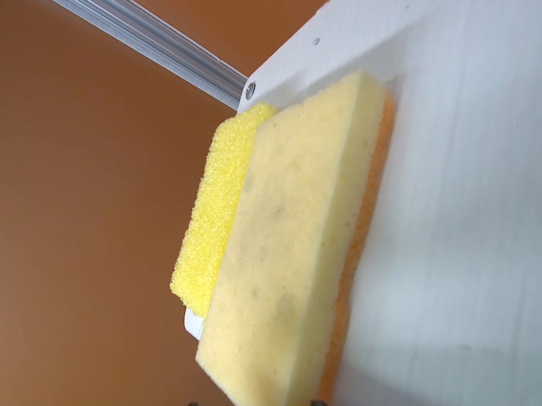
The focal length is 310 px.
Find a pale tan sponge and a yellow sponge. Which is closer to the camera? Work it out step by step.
Pale tan sponge: at (275, 322), depth ≈ 11.0 cm
Yellow sponge: at (197, 267), depth ≈ 19.0 cm
Depths: 11.0 < 19.0
Answer: pale tan sponge
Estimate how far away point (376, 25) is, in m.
0.134
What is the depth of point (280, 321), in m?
0.108
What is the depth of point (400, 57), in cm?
11.7
